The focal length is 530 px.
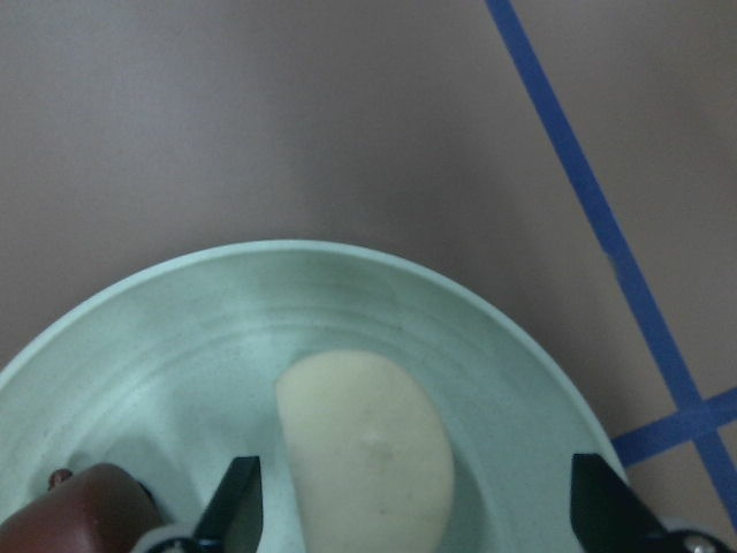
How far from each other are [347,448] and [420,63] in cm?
14.7

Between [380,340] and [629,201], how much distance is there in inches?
4.24

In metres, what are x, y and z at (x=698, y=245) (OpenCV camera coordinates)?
(0.120, -0.011, 0.196)

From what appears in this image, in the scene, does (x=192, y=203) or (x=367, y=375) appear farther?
(x=192, y=203)

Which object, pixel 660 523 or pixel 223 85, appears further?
pixel 223 85

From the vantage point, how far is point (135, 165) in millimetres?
190

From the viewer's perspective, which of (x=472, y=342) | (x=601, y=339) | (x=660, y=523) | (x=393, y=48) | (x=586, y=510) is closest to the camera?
(x=660, y=523)

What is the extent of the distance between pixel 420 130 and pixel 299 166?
0.047 meters

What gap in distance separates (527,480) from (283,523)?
76mm

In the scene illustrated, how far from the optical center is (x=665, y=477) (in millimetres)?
176

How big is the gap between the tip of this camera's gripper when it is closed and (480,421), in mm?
27

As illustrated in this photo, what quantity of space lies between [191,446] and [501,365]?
3.91 inches

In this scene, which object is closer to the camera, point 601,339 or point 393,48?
point 601,339

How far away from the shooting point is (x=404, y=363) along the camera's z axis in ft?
0.571

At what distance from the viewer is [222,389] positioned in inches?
6.70

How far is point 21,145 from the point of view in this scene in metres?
0.189

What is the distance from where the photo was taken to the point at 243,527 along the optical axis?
12.8 cm

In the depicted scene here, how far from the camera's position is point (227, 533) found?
0.114 meters

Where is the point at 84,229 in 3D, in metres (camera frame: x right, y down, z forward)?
(-0.100, -0.016, 0.184)

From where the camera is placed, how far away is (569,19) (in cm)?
21.6

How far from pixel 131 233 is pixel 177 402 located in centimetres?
6.1

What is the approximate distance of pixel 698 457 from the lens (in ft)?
0.583

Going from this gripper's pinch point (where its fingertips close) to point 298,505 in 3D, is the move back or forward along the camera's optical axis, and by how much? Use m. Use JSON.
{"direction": "back", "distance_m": 0.025}

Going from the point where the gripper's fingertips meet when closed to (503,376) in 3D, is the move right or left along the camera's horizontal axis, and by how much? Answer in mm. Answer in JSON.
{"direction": "right", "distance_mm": 28}

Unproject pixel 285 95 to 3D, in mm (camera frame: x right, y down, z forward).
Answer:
(-33, -68, 200)

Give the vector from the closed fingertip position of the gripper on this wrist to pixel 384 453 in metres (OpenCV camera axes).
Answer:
(-0.009, -0.014, -0.026)

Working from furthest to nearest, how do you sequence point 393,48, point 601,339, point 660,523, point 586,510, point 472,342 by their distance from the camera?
point 393,48
point 601,339
point 472,342
point 586,510
point 660,523
